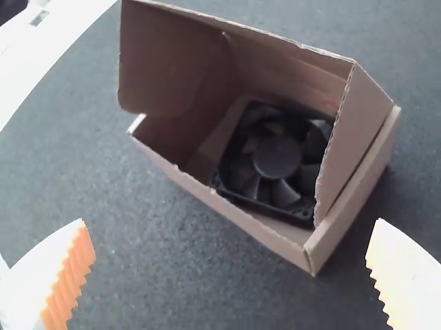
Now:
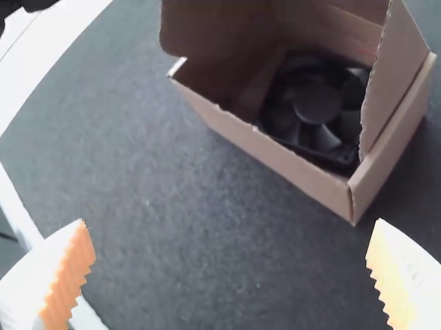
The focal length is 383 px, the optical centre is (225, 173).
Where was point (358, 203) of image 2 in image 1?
[316, 260]
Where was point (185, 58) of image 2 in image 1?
[144, 115]
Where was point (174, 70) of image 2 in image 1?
[134, 127]
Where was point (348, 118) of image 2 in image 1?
[308, 172]
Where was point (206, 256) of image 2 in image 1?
[170, 305]
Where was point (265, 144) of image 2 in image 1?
[224, 204]
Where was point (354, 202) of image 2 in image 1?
[311, 261]
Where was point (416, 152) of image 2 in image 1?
[376, 203]
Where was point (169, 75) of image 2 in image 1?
[129, 132]
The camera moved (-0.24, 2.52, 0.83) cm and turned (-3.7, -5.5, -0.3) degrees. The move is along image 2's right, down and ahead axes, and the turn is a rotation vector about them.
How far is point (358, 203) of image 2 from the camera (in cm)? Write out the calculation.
Match in image 1: (316, 260)
Lens distortion: too large to triangulate
Depth by eye: about 24.5 cm
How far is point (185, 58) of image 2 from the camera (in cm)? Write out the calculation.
Match in image 1: (144, 115)
Lens distortion: too large to triangulate
Depth by eye: about 29.7 cm
